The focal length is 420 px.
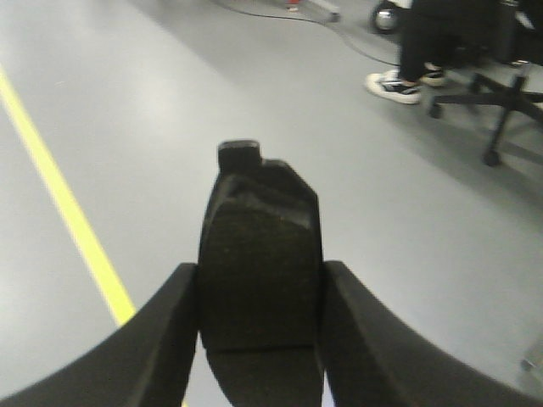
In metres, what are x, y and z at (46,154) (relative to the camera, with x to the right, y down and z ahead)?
(-0.905, -0.129, 1.784)

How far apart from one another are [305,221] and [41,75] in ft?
8.39

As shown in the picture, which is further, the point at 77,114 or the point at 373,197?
the point at 77,114

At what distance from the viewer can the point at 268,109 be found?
2.05m

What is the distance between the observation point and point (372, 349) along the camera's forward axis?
3.03 inches

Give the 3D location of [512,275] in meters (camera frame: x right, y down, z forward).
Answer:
(0.808, 0.292, 1.353)

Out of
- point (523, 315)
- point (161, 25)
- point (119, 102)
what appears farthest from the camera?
point (161, 25)

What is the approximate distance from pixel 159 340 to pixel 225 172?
0.05 m

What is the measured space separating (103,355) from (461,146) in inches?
78.64

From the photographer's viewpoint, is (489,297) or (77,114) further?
(77,114)

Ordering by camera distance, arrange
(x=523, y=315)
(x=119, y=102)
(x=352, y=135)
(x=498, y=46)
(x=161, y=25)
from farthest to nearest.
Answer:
(x=161, y=25) → (x=119, y=102) → (x=352, y=135) → (x=498, y=46) → (x=523, y=315)

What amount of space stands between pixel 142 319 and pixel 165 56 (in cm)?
254.2

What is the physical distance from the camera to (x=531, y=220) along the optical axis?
1.53 meters

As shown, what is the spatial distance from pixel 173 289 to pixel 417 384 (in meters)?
0.06

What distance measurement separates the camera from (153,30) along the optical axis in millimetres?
2705

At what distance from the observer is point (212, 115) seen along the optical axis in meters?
2.00

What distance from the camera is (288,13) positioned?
2.90 meters

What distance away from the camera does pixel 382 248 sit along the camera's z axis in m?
1.43

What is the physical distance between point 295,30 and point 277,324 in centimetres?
279.2

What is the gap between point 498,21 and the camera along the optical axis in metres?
1.50

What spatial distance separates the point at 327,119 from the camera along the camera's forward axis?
1981 mm

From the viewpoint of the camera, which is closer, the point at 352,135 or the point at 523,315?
the point at 523,315

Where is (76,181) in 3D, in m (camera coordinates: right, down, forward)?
(-0.722, -0.013, 1.658)
